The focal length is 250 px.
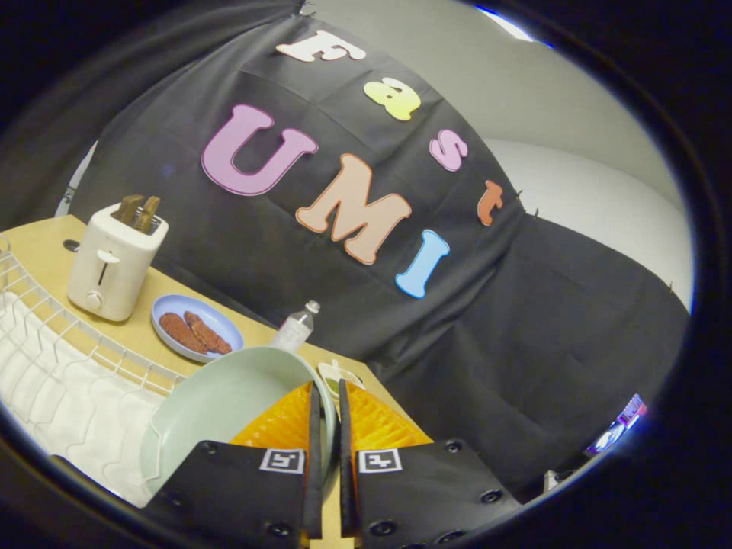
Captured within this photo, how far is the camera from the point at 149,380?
0.230 metres

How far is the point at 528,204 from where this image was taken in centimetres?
158.3

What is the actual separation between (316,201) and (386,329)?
0.639m

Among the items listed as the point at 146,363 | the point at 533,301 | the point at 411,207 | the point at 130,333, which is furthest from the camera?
the point at 533,301

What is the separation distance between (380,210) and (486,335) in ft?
2.927

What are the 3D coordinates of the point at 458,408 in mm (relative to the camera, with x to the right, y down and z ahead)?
(475, 724, 986)

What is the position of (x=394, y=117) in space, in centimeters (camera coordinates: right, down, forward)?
(14.7, -75.1, 84.2)

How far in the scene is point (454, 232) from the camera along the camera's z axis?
1132mm

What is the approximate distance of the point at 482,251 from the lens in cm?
126.7

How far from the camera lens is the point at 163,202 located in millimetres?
548

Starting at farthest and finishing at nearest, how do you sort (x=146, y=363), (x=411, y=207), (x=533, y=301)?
(x=533, y=301)
(x=411, y=207)
(x=146, y=363)

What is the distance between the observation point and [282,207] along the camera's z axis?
741mm

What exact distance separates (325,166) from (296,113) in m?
0.259

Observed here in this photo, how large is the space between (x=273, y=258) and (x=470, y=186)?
3.374 ft

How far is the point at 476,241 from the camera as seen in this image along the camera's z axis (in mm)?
1231

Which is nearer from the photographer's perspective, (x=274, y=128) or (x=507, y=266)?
(x=274, y=128)

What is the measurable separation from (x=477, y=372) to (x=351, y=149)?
4.135 ft

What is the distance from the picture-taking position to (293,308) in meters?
0.844

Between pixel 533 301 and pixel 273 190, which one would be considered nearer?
pixel 273 190

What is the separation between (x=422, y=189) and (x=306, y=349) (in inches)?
33.34

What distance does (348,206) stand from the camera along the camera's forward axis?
2.775 feet

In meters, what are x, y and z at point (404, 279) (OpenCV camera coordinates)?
(0.162, 0.023, 1.039)
